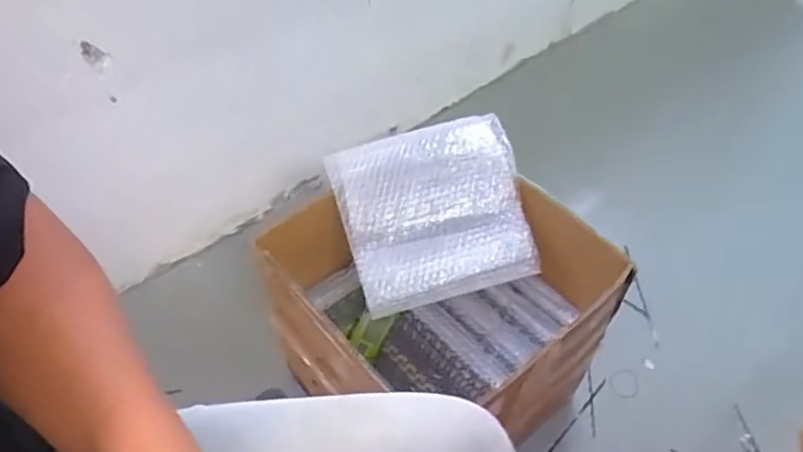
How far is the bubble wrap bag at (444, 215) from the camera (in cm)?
91.1
